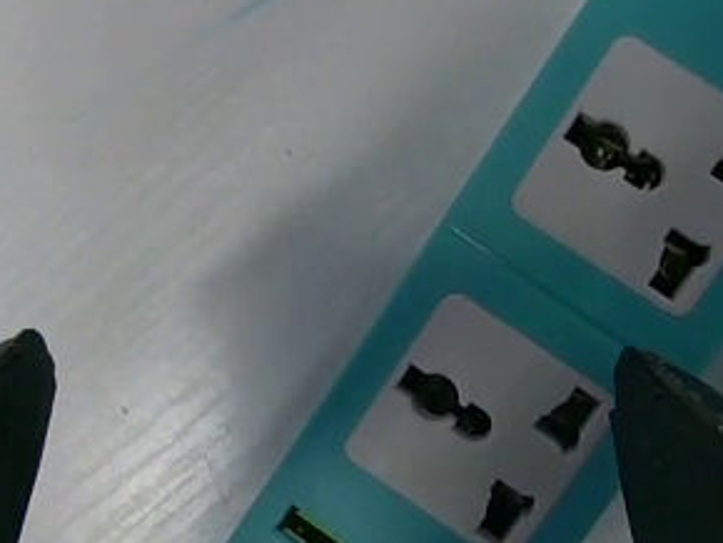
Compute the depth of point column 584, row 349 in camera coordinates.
Looks like 15.8 centimeters.
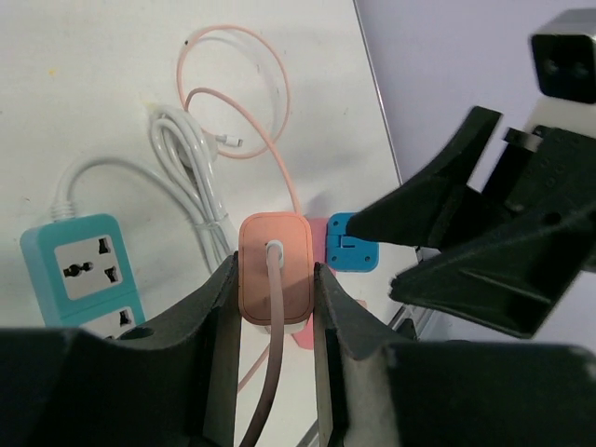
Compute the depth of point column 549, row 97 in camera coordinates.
Looks like 21.6 centimeters.
